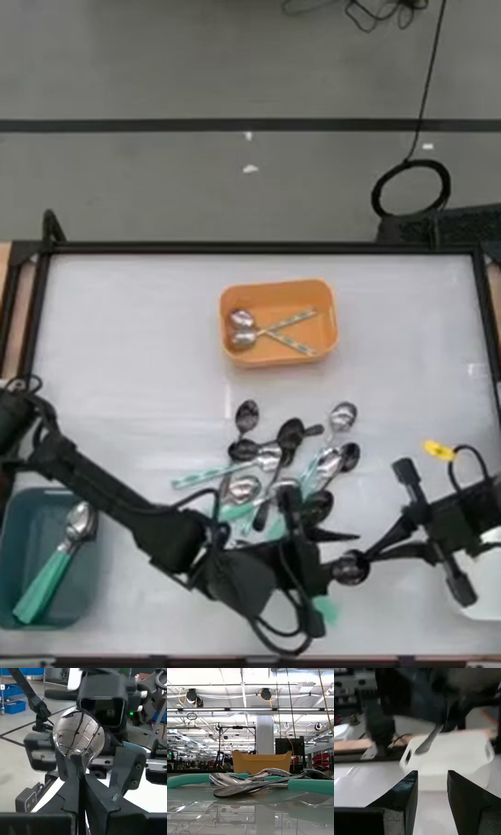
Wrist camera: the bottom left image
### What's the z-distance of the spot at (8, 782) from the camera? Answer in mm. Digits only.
1511

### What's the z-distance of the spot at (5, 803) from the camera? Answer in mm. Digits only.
1287

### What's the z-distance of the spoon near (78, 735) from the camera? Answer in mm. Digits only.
110

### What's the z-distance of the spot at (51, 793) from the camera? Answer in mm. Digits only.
410

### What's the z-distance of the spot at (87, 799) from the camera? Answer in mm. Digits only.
88

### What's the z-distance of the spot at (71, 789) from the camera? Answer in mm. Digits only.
78

